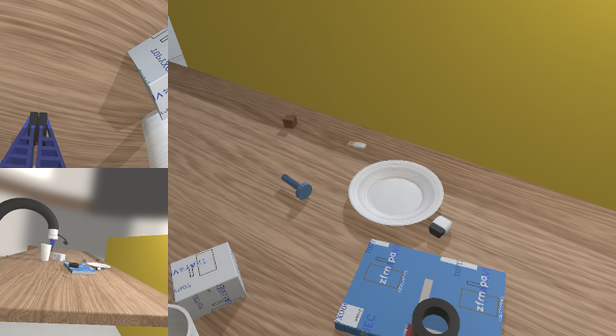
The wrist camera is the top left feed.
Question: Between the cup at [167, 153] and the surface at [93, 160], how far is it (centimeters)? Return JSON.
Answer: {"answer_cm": 19}

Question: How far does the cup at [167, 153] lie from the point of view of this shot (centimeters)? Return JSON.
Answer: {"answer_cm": 16}

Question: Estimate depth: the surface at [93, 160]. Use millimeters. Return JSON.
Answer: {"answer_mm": 307}

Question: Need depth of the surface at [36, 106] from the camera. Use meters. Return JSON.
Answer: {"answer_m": 0.17}

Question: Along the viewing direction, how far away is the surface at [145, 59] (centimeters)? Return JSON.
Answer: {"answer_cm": 12}

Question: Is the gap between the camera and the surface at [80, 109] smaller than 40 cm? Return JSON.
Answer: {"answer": true}

